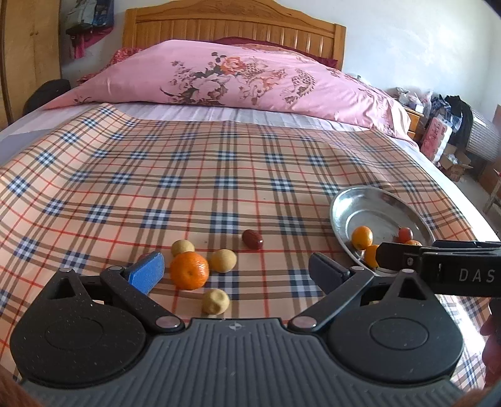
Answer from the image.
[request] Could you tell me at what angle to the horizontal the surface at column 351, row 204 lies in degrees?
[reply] 37
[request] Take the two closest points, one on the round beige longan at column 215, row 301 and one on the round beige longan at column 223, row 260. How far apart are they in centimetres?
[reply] 3
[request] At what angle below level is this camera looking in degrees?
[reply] 39
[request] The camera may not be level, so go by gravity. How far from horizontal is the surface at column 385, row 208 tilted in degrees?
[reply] 34
